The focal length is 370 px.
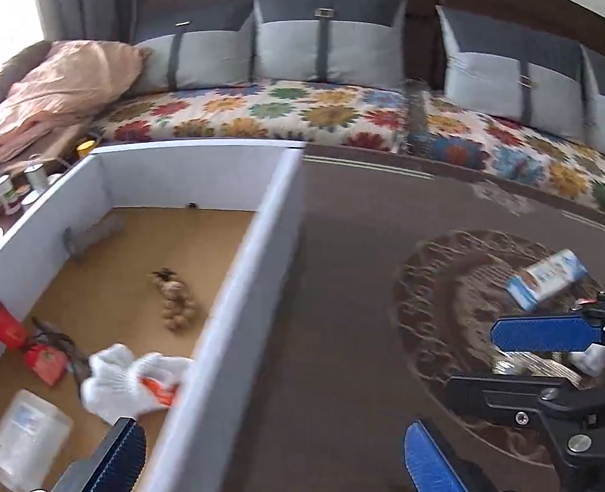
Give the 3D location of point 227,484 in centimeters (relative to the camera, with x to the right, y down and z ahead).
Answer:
(-5.6, 17.9, 23.4)

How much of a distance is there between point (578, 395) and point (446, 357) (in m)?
0.256

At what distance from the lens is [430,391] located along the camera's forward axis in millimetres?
298

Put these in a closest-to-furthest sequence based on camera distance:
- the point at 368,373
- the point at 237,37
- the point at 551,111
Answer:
the point at 368,373, the point at 551,111, the point at 237,37

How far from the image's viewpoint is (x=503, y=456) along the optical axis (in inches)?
9.67

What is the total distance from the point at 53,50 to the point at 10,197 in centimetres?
92.3

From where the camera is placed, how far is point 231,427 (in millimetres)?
254

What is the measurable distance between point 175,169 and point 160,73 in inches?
41.26

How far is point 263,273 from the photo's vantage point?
12.10 inches

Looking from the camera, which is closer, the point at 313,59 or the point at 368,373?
the point at 368,373

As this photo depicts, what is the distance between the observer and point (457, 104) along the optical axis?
3.816 feet

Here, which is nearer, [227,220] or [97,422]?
[97,422]

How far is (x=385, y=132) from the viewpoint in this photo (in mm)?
917

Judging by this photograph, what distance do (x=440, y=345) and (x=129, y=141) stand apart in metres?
1.084

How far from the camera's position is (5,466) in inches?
7.49

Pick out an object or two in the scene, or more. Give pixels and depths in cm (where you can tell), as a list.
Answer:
- white glove (127, 379): 25.6 cm
- clear plastic case (24, 438)
- white cardboard box (245, 279): 26.3 cm
- blue-white carton (546, 276): 38.2 cm
- sofa (341, 109): 103.3 cm

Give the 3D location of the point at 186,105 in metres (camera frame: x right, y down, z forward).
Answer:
(-0.372, -0.488, 1.142)

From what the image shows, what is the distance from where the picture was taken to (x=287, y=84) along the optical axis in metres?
1.269
